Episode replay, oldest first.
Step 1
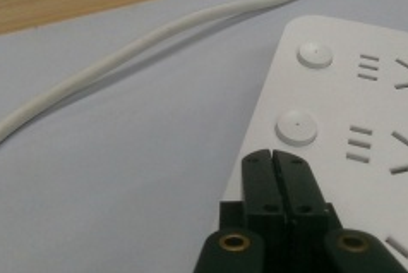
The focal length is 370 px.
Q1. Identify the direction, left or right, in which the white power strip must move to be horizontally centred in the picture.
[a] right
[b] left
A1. b

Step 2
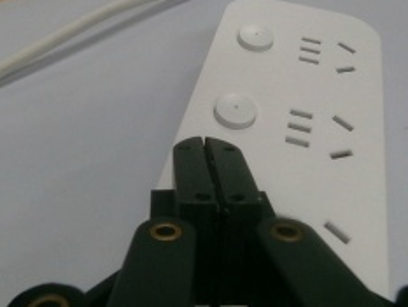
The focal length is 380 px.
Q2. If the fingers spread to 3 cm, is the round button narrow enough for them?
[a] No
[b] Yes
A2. b

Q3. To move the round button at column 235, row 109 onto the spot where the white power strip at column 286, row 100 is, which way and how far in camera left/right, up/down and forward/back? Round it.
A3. right: 2 cm / up: 0 cm / forward: 1 cm

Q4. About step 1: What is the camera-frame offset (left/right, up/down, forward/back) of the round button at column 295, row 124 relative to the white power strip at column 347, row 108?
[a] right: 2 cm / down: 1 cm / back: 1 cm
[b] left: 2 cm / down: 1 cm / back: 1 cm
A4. b

